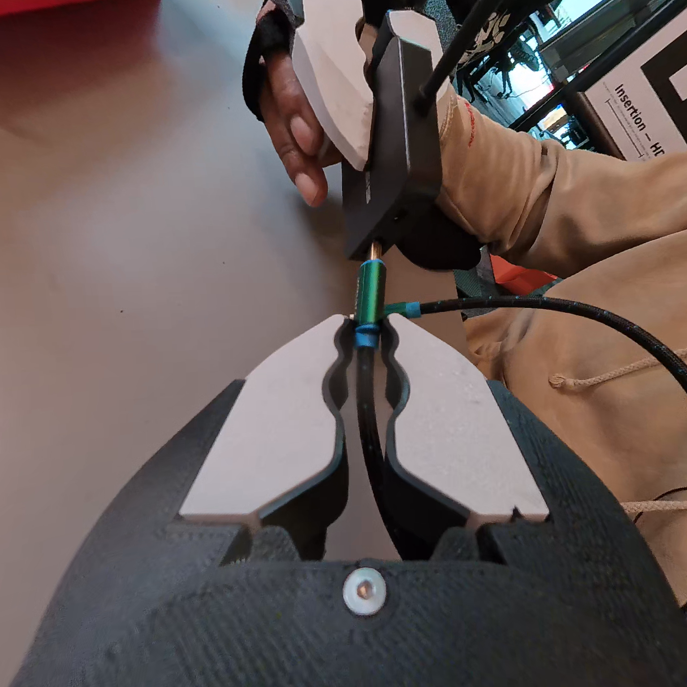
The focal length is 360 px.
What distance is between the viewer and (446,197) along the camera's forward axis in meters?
0.356

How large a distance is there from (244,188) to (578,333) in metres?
0.319

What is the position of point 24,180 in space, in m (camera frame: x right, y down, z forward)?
(-0.142, -0.073, 0.174)

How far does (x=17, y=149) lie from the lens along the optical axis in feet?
0.581

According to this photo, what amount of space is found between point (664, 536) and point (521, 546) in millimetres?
290

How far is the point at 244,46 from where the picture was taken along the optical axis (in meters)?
0.312

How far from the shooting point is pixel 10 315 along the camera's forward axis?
0.152 metres

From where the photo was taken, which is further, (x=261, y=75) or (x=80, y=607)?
(x=261, y=75)

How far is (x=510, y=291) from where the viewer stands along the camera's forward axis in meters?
1.987

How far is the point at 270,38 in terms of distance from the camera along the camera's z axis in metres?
0.158

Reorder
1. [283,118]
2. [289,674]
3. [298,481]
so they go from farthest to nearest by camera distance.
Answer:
[283,118] → [298,481] → [289,674]

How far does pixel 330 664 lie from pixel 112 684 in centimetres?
2.5

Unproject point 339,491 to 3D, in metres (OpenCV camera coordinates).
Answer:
(0.000, 0.031, 0.076)

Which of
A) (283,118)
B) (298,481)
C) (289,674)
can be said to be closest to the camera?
(289,674)

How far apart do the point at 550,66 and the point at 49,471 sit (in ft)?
3.147

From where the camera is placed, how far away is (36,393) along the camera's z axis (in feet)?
0.481

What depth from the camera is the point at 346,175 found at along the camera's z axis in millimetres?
158

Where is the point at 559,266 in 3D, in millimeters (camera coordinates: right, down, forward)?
(254, -90, 402)

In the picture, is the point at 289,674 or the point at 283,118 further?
the point at 283,118

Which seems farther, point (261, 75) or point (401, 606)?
point (261, 75)

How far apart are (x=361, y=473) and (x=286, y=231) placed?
0.559 feet

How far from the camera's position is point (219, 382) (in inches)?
7.45

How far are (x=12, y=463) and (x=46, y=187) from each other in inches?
4.88
